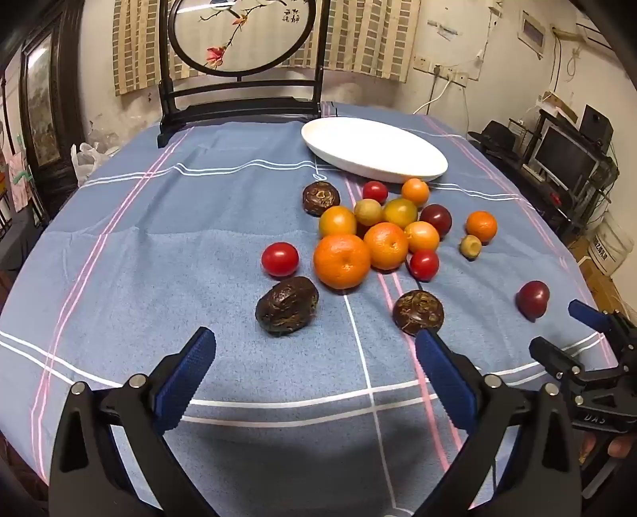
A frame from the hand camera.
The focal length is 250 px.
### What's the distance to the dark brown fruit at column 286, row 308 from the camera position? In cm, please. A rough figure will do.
15 cm

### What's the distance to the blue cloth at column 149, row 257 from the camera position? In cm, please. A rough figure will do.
20 cm

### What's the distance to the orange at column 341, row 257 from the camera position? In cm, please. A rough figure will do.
18 cm

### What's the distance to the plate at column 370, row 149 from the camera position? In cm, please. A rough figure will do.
40 cm

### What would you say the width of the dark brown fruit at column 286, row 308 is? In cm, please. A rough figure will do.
4 cm

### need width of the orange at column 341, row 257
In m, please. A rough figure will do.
0.04 m

